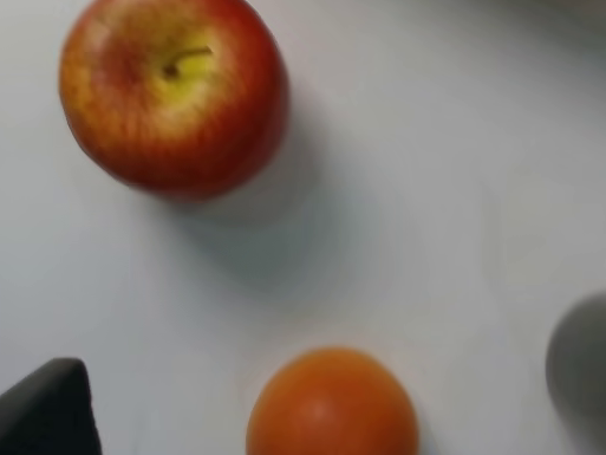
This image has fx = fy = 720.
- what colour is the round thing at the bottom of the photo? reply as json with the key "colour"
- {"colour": "orange"}
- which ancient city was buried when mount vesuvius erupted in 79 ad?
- pompeii was buried by that eruption, along with nearby herculaneum.
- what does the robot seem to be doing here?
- it looks like it's hovering over a tabletop with a few round things on it, maybe about to pick one up.
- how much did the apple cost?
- i can't tell what the apple cost from a photo.
- Robot, is the apple near [173, 78] under 30 cm from your finger tips? Write 1 for yes and 0 for no.
- 1
